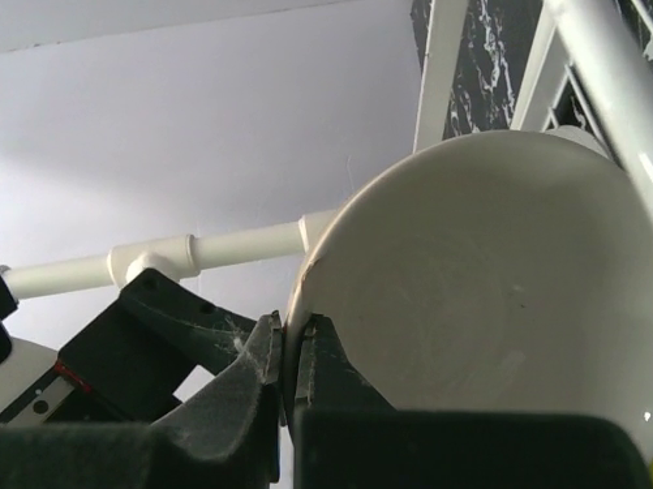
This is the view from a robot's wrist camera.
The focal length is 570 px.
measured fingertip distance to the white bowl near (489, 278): 2.3 inches.
